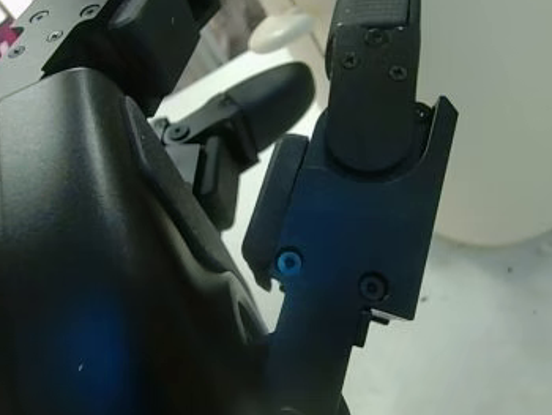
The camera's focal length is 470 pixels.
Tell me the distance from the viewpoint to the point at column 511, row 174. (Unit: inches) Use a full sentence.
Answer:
The depth of the point at column 511, row 174 is 7.0in.
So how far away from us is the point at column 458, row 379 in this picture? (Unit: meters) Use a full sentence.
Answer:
From the lens, the point at column 458, row 379 is about 0.176m away.
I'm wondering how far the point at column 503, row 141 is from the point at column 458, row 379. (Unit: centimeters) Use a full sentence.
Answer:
The actual distance between the point at column 458, row 379 and the point at column 503, row 141 is close to 8.9cm.
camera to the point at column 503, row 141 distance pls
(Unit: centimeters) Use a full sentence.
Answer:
Looking through the camera, the point at column 503, row 141 is about 16.9cm away.
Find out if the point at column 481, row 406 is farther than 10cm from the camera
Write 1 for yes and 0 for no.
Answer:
1
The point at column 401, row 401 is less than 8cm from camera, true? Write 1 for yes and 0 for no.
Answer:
0
